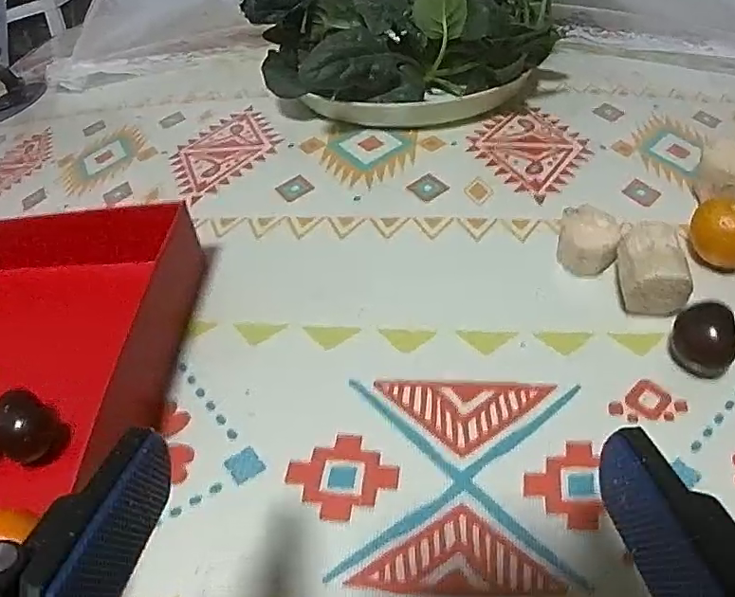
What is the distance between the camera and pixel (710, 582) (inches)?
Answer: 2.5 inches.
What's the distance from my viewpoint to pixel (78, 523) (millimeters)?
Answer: Somewhere near 78 millimeters.
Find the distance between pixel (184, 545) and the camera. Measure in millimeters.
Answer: About 175 millimeters.
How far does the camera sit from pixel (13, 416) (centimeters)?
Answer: Somewhere near 18.6 centimeters.
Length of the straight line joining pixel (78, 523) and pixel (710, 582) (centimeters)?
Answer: Around 9.3 centimeters.
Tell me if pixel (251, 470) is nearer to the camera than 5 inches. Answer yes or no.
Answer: No.
